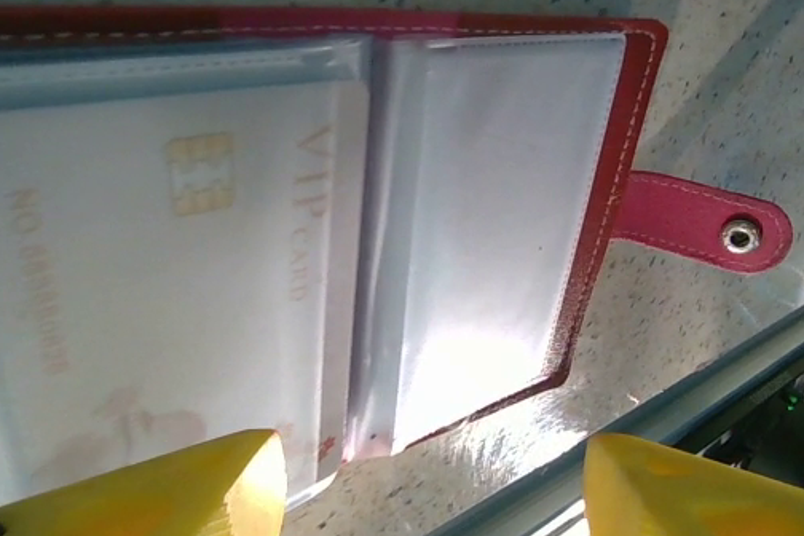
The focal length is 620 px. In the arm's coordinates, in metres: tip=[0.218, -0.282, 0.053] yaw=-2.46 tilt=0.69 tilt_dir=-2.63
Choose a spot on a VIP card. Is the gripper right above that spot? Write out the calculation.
VIP card: pixel (120, 286)
Spot straight below the gripper: (328, 354)
Gap right in the image ≈ -0.029 m
Gap up in the image ≈ 0.030 m
Image right, in the arm's axes = (cos(yaw), sin(yaw)) = (cos(-2.46), sin(-2.46)) = (-0.777, -0.630)
Image up, in the arm's axes = (-sin(yaw), cos(yaw)) = (0.630, -0.777)
Move = gap right * image right + gap up * image up = -0.029 * (-0.777, -0.630) + 0.030 * (0.630, -0.777) = (0.041, -0.005) m
Target = tip + move = (0.218, -0.282) + (0.041, -0.005) = (0.259, -0.287) m
Length of the move = sqrt(0.041^2 + (-0.005)^2) = 0.041 m
Lined up (within 0.02 m)? 0.041 >= 0.02, so no
